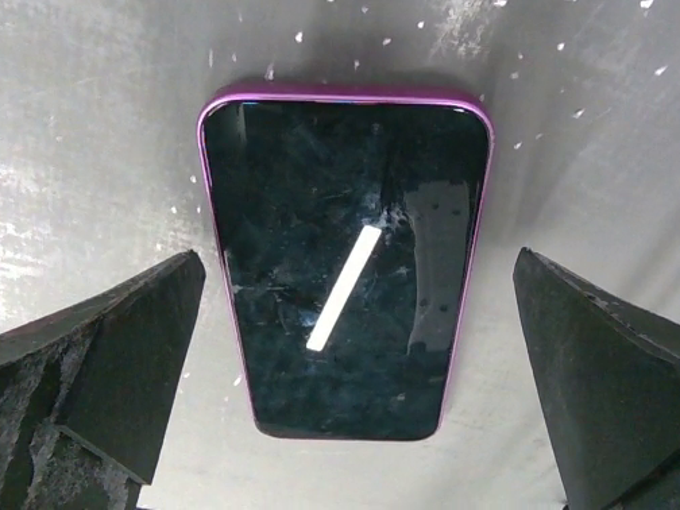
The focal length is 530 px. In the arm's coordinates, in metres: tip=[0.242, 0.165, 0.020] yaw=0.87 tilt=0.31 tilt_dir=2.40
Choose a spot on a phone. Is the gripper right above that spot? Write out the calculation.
Phone: pixel (346, 259)
Going straight down, the gripper lands at: (357, 262)
Offset right in the image: about -0.003 m
Offset up in the image: about 0.001 m
Image right, in the arm's axes = (cos(yaw), sin(yaw)) = (cos(0.87), sin(0.87)) = (0.645, 0.764)
Image up, in the arm's axes = (-sin(yaw), cos(yaw)) = (-0.764, 0.645)
Move = offset right * image right + offset up * image up = -0.003 * (0.645, 0.764) + 0.001 * (-0.764, 0.645) = (-0.003, -0.002) m
Target = tip + move = (0.242, 0.165) + (-0.003, -0.002) = (0.239, 0.163) m
Distance to move = sqrt((-0.003)^2 + (-0.002)^2) = 0.004 m
Lined up (within 0.02 m)? 0.004 < 0.02, so yes
